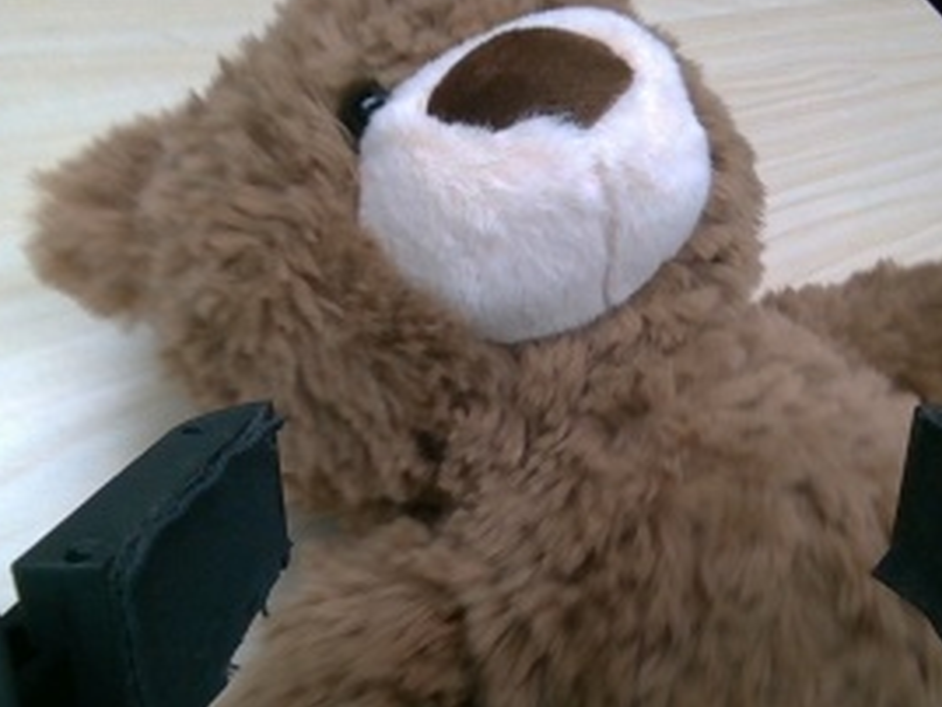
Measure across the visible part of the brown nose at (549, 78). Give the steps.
Physical size ≈ 4.0 cm
Endpoints: (441, 83), (630, 75)
Apparent size = √((630 − 441)² + (83 − 75)²) = 189 px
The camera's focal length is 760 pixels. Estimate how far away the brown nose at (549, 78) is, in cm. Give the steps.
Depth = focal length × physical size ÷ apparent size = 760 × 4.0 ÷ 189 = 16.1 cm
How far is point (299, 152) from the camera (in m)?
0.16
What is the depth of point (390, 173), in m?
0.16
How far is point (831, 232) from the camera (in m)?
0.31
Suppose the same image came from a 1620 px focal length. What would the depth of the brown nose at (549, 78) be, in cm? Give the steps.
Depth = focal length × physical size ÷ apparent size = 1620 × 4.0 ÷ 189 = 34.3 cm
